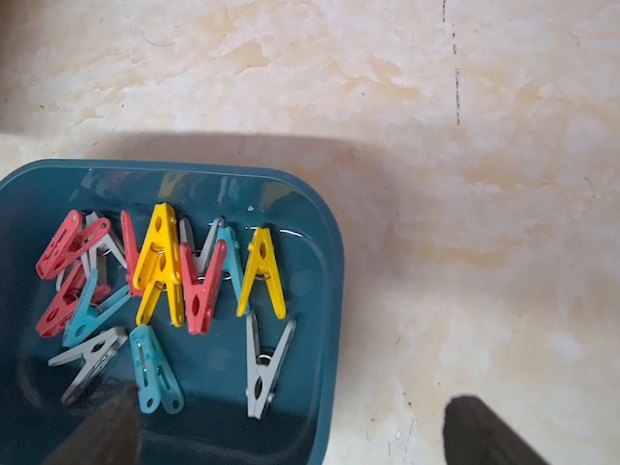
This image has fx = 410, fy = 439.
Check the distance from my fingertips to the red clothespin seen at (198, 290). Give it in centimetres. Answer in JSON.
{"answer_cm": 16.9}
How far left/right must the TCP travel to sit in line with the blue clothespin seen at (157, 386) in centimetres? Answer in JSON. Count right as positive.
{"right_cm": -7.8}
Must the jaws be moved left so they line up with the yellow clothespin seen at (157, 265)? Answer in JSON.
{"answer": true}
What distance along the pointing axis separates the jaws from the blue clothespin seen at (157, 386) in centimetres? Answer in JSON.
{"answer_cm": 11.3}
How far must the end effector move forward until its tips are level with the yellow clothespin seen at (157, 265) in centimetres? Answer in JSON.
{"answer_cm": 16.4}
